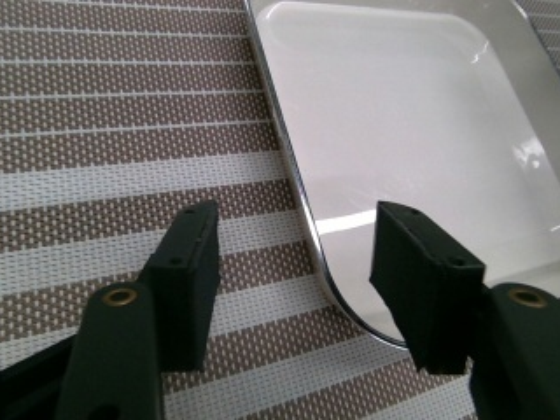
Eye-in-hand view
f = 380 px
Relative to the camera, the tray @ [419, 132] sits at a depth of 16 cm.
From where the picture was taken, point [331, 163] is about 14 cm away.
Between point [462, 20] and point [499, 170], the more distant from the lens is point [462, 20].
